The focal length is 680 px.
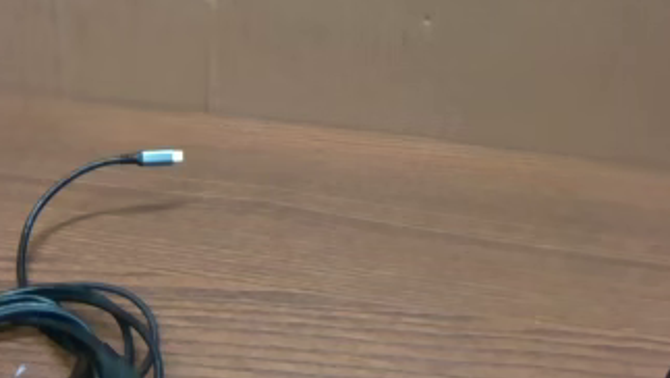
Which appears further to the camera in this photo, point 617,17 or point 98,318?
point 617,17

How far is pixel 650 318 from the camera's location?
42.3 cm

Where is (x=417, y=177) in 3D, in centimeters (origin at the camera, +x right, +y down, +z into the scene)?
(6.9, -1.0, 56.4)

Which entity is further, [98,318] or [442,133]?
[442,133]

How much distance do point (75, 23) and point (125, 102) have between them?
0.284 ft

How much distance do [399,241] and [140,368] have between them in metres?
0.200

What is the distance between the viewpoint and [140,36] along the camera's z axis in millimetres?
623

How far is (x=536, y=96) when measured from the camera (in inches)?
24.02

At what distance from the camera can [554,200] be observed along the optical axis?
55.1 cm

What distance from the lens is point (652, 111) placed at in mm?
605

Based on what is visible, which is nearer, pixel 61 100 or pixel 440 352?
pixel 440 352

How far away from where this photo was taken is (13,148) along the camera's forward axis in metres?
0.550

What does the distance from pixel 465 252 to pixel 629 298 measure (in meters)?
0.108

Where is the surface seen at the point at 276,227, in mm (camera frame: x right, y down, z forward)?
(-41, 27, 482)

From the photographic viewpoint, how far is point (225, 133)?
60.8 centimetres

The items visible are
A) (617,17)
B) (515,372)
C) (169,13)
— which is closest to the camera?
(515,372)

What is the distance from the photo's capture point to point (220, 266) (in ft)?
1.423

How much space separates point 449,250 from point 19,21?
18.02 inches

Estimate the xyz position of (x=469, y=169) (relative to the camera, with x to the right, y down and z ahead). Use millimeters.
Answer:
(117, -18, 589)

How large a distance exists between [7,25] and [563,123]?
534 millimetres

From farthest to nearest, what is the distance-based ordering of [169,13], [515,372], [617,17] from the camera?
[169,13] → [617,17] → [515,372]

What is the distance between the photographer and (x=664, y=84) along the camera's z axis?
23.31 inches

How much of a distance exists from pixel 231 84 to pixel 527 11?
0.911 ft
